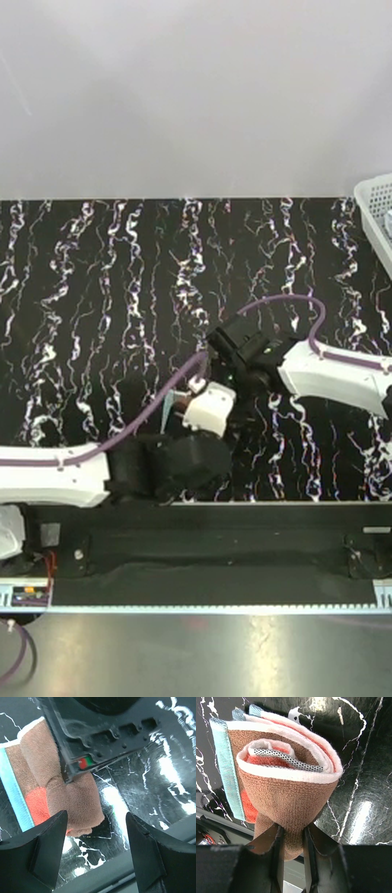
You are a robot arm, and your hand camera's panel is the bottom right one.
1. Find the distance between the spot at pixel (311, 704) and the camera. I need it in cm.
11.2 cm.
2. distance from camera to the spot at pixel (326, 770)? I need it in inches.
4.0 in.
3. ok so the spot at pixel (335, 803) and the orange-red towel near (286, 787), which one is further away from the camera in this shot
The spot at pixel (335, 803).
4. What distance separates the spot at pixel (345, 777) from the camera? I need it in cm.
13.6 cm.
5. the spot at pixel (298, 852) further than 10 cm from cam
Yep.
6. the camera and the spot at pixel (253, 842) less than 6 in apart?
Yep.
